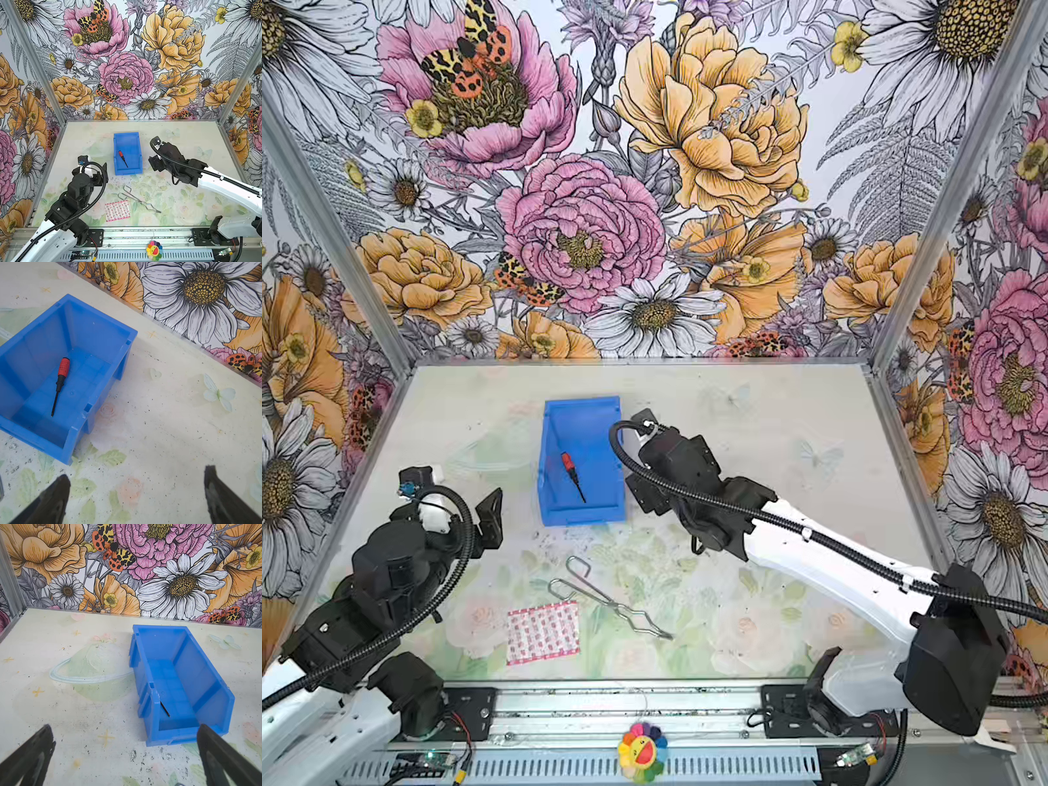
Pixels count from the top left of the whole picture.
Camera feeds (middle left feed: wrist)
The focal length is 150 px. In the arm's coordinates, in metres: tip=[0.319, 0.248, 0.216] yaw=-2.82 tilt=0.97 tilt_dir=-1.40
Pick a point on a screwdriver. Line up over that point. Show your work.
Screwdriver: at (60, 379)
Where the gripper would land: (110, 480)
Gap right in the picture ≈ -0.117 m
Gap up in the picture ≈ 0.174 m
Picture right, in the arm's axes = (cos(yaw), sin(yaw)) = (cos(-2.82), sin(-2.82)) = (-0.949, -0.316)
Picture up, in the arm's axes = (-sin(yaw), cos(yaw)) = (0.316, -0.949)
Move = gap right × picture right + gap up × picture up = -0.117 × (-0.949, -0.316) + 0.174 × (0.316, -0.949) = (0.166, -0.128) m
Goal = tip + move = (0.319, 0.248) + (0.166, -0.128) = (0.485, 0.120) m
Length of the move = √(0.166² + (-0.128)²) = 0.210 m
Lined up already (within 0.02 m)? 0.210 ≥ 0.02, so no
